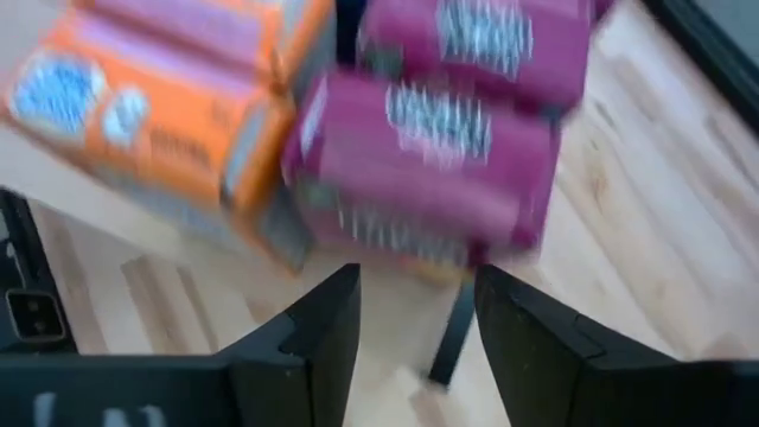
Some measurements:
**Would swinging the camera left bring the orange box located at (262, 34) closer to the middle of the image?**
yes

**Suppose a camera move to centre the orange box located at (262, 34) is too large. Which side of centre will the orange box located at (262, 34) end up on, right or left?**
right

